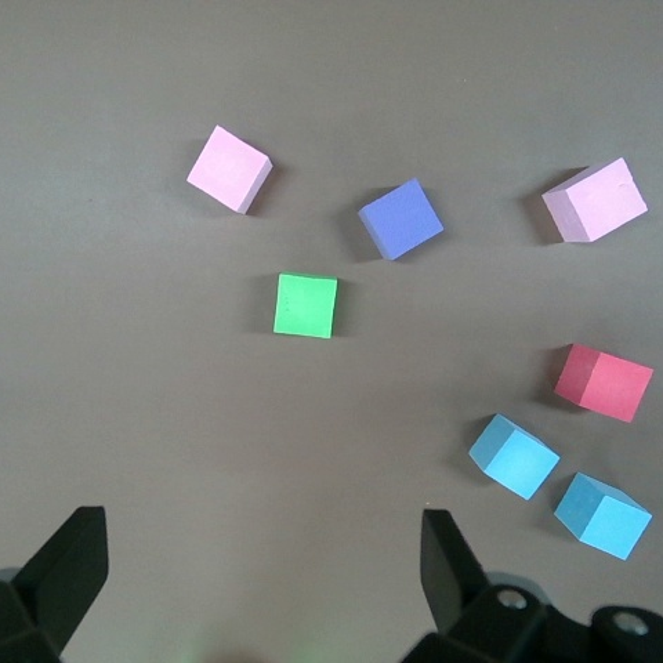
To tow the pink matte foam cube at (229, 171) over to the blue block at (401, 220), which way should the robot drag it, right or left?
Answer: right
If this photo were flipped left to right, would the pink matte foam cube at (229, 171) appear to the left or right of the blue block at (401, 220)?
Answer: right
